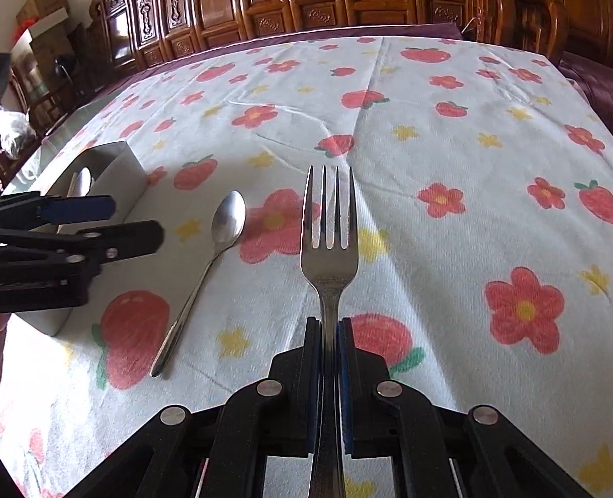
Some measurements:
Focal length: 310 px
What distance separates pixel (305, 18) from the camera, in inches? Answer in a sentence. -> Relative to the camera, pixel (305, 18) sits at a depth of 38.9 inches.
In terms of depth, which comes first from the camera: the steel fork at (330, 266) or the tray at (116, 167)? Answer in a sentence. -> Depth-wise, of the steel fork at (330, 266) and the tray at (116, 167), the nearer is the steel fork.
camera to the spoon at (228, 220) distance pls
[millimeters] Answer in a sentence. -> The spoon at (228, 220) is at a depth of 225 millimeters.
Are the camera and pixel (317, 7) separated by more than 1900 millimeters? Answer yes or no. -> no
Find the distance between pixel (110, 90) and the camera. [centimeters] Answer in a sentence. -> The distance from the camera to pixel (110, 90) is 127.1 centimeters.
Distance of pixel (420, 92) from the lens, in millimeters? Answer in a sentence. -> The depth of pixel (420, 92) is 311 millimeters.
